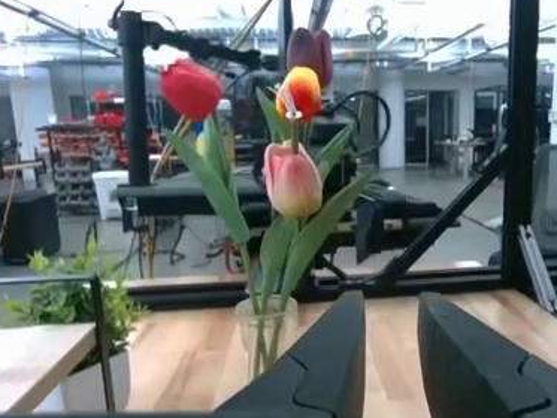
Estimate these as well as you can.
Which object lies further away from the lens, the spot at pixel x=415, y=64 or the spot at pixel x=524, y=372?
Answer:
the spot at pixel x=415, y=64
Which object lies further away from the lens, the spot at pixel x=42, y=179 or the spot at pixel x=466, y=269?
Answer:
the spot at pixel x=42, y=179
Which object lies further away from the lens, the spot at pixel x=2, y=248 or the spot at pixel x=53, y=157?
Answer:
the spot at pixel x=53, y=157
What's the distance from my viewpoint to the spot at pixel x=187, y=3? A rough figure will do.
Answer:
about 4.5 m
